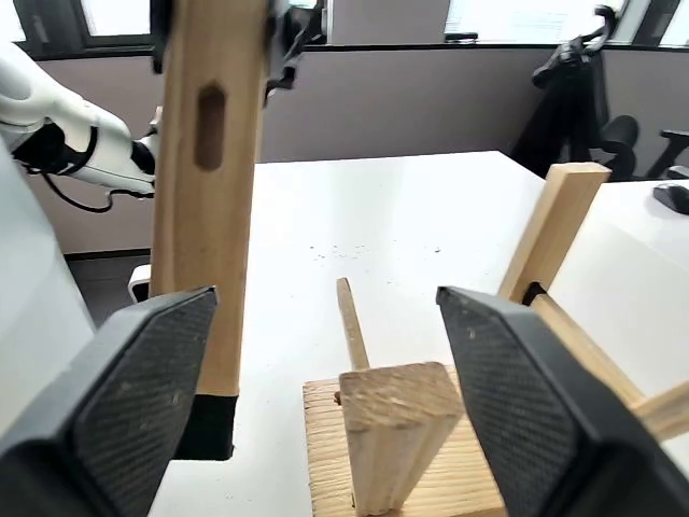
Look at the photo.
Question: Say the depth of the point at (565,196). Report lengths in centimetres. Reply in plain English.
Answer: The distance from the camera to the point at (565,196) is 23.5 cm.

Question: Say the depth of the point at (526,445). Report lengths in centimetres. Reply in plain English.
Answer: The distance from the camera to the point at (526,445) is 6.1 cm.

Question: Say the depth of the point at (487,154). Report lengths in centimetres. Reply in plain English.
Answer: The distance from the camera to the point at (487,154) is 89.1 cm.

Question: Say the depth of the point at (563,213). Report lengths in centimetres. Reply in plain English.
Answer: The distance from the camera to the point at (563,213) is 24.1 cm.

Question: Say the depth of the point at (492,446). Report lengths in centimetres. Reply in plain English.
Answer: The distance from the camera to the point at (492,446) is 7.4 cm.

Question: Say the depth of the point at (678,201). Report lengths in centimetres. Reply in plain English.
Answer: The distance from the camera to the point at (678,201) is 65.2 cm.

